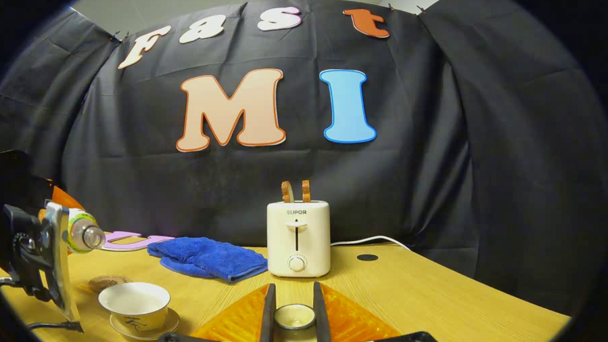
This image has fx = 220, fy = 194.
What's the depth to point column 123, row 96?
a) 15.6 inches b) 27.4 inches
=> b
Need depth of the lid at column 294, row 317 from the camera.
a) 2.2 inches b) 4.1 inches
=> b
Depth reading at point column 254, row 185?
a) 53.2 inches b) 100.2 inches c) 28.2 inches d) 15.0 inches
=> c
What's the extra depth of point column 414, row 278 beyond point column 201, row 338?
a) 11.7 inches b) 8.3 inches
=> a
